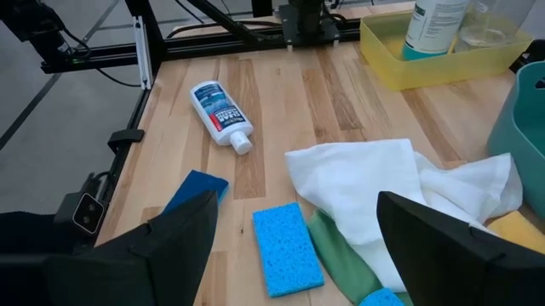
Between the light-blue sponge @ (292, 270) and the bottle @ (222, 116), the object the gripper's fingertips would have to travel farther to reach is the bottle.
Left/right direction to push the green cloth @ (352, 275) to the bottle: left.
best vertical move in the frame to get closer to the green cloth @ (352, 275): down
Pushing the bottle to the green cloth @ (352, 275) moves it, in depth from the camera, closer
